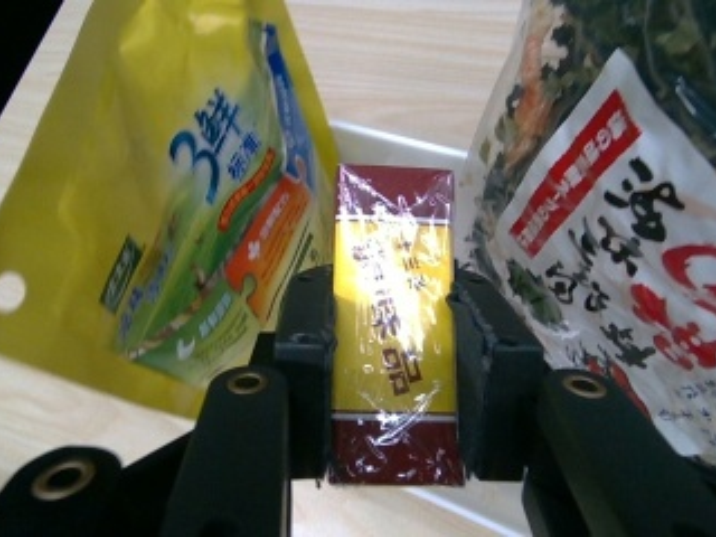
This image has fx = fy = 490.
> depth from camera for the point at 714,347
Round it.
Close to 12 cm.
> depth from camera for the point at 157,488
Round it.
Close to 6 cm.
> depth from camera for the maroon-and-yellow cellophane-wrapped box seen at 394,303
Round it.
Close to 10 cm.
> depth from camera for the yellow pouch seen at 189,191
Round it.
Close to 14 cm.
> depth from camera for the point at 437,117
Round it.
Close to 33 cm.
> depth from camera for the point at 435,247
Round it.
Close to 10 cm.
